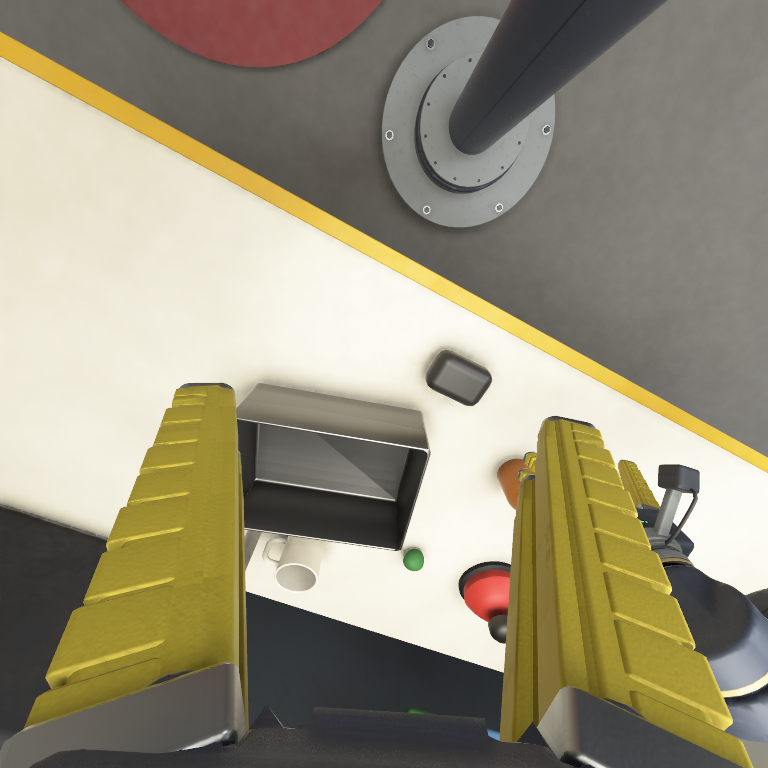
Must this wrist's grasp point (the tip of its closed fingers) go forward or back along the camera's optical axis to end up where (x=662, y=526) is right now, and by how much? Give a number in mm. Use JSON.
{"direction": "forward", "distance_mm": 193}

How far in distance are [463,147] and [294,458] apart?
0.95 metres

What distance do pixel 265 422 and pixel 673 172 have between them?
152.6cm

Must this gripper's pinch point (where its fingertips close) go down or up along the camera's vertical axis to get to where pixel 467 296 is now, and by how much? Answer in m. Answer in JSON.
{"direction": "up", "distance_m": 0.160}

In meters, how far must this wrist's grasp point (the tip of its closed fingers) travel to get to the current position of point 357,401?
0.44

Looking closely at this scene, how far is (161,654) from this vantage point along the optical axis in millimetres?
49

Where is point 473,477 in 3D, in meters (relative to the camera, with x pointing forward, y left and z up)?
(0.665, -0.178, -0.186)

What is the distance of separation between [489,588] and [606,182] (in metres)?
1.32

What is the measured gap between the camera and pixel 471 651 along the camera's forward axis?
2.983 feet

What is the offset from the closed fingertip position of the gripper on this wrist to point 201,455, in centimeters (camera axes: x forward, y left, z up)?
(-5.4, 5.0, 0.6)

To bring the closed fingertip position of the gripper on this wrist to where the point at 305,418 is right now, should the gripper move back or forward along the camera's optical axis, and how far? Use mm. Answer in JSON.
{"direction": "forward", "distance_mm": 360}

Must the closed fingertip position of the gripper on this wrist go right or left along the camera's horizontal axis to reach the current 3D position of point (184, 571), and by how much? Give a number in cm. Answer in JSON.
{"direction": "left", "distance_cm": 3.7}

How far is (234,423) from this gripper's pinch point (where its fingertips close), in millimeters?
63

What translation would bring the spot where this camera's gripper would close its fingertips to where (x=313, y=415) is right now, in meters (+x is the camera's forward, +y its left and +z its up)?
(0.371, 0.110, -0.023)

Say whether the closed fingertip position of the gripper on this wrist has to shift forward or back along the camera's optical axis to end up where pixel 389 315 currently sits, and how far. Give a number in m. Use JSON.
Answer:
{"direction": "forward", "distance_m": 0.388}

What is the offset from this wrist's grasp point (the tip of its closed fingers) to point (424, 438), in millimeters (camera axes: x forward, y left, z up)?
(373, -62, -59)

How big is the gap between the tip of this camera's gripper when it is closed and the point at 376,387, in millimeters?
441

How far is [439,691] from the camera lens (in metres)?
1.50

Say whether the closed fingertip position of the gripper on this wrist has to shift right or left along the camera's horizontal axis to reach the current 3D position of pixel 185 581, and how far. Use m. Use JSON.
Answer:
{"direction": "left", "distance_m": 0.036}

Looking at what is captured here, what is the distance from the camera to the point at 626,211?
46.43 inches
